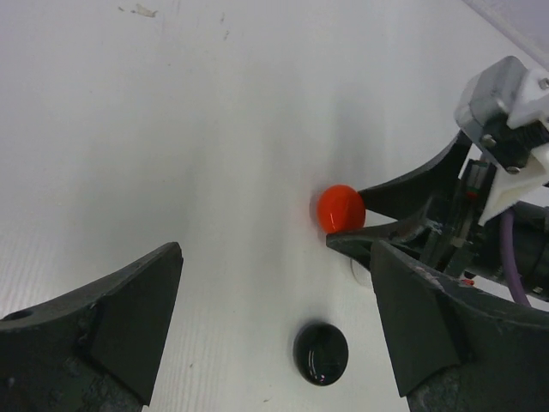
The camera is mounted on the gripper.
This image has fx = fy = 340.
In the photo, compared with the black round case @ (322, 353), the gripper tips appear higher.
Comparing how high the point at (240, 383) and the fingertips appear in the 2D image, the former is lower.
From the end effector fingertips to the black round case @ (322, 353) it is 16 centimeters.
